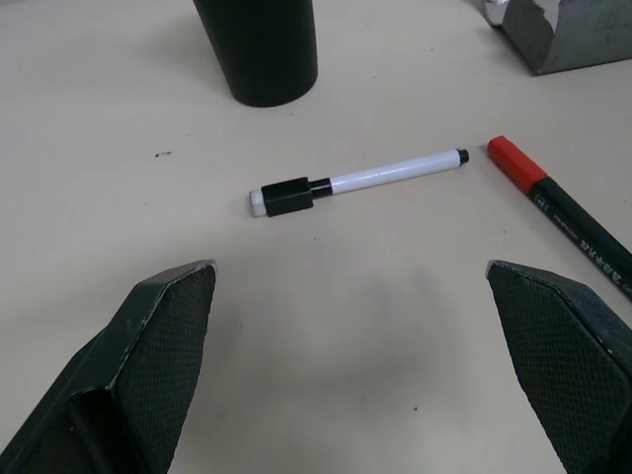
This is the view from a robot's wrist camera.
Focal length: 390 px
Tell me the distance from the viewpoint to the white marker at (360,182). 0.192 m
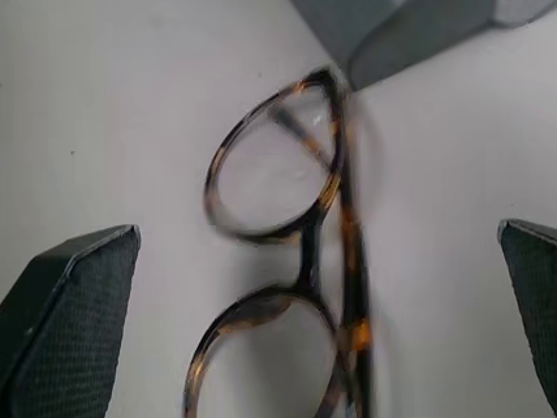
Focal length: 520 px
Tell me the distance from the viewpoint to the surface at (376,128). 0.166 m
